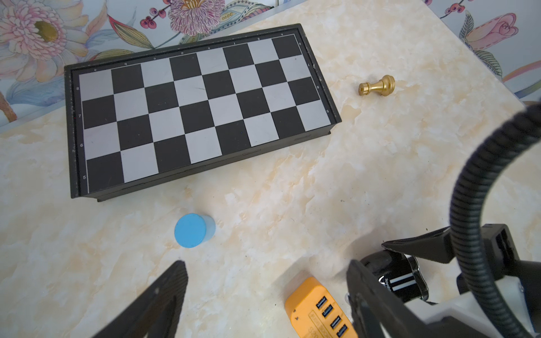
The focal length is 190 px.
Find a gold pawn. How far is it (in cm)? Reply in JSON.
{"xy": [377, 85], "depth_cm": 29.6}
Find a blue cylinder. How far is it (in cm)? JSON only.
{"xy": [193, 230], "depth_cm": 18.0}
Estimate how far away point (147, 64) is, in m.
0.245
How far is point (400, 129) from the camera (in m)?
0.299
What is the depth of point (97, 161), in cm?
20.9
